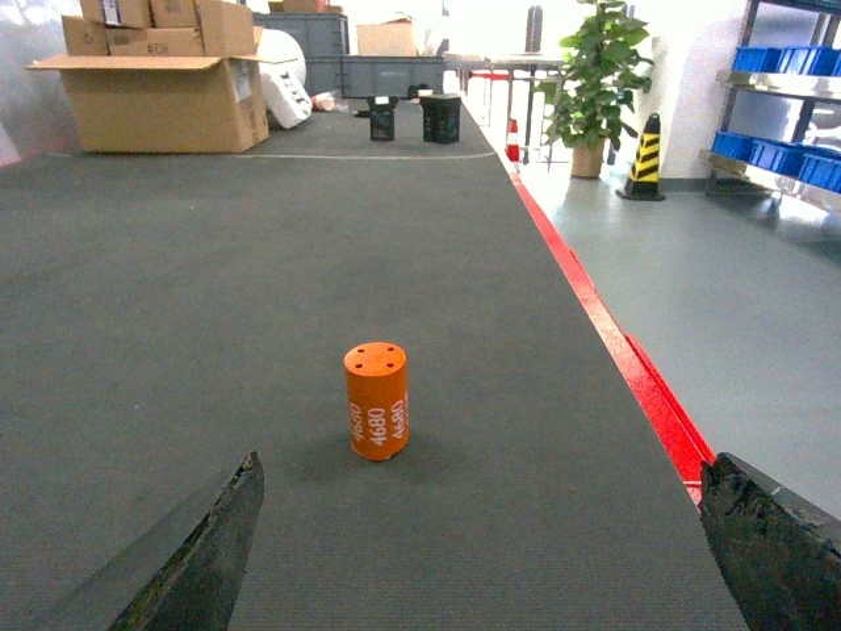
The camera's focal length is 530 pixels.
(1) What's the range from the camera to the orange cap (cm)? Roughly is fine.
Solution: about 38 cm
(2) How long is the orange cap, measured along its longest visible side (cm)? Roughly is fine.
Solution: about 9 cm
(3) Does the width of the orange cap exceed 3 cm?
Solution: yes
